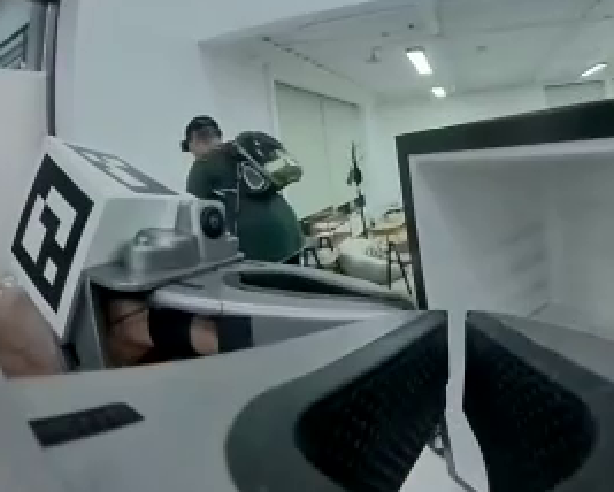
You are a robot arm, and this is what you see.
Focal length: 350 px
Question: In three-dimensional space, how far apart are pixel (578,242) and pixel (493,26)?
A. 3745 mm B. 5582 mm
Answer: A

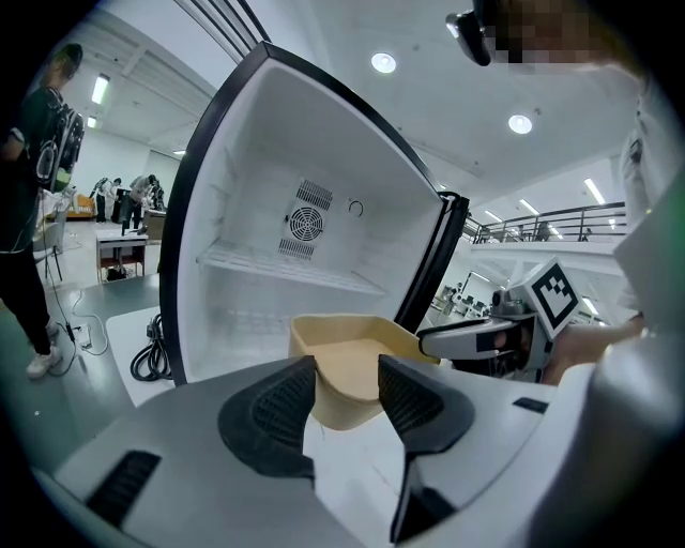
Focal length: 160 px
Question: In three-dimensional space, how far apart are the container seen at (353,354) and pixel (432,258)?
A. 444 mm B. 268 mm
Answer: B

